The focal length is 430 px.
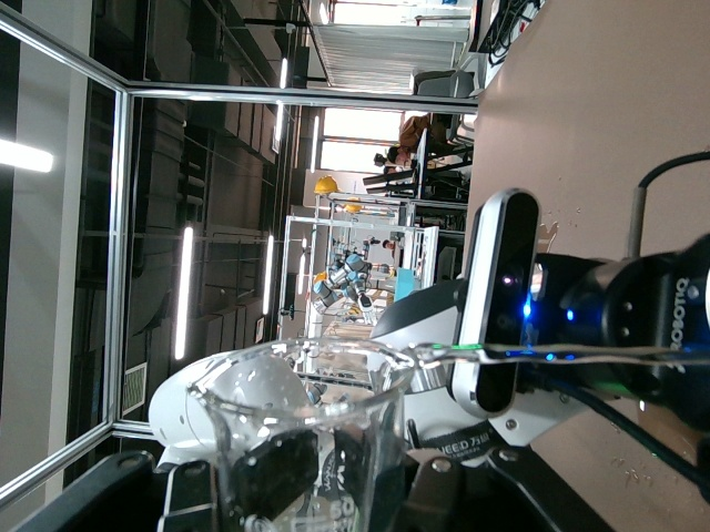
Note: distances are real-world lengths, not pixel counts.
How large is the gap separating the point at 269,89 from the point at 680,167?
4.065 feet

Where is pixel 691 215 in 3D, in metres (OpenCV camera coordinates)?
(0.279, -0.044, 0.355)

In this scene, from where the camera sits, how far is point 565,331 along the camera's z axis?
192mm

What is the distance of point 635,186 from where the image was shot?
440 millimetres

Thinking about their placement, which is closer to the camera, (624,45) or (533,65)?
(624,45)

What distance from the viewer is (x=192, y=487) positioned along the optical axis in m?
0.10

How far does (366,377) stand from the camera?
12.5 centimetres

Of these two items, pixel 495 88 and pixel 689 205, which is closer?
pixel 689 205

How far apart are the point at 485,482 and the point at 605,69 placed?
1.928 ft

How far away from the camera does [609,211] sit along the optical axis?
487mm

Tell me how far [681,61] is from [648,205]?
0.429ft

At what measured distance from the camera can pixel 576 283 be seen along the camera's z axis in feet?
0.65

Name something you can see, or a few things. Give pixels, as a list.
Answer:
- beaker [305,426]

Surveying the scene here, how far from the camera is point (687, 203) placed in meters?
0.36

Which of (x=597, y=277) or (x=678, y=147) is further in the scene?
(x=678, y=147)

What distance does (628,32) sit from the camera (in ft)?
1.58

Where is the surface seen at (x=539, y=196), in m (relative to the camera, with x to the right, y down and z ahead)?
(0.305, -0.119, 0.716)

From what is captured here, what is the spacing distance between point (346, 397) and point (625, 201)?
45.7cm
